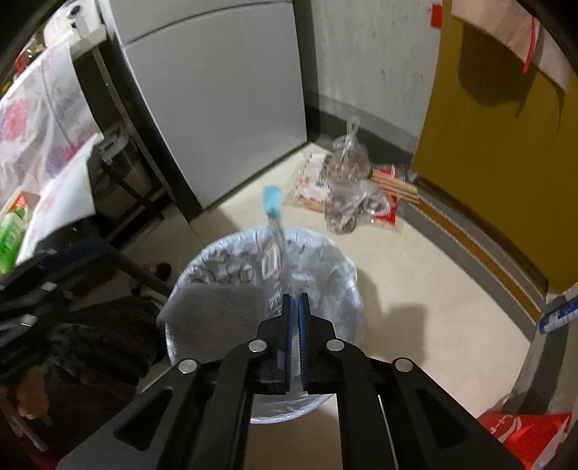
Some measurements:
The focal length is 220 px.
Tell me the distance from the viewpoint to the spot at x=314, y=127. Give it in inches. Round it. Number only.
35
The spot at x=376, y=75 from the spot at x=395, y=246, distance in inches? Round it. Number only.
21
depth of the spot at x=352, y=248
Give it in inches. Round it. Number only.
24
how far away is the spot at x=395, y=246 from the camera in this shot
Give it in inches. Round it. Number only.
23
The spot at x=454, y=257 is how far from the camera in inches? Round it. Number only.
22
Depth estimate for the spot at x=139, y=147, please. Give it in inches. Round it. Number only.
21
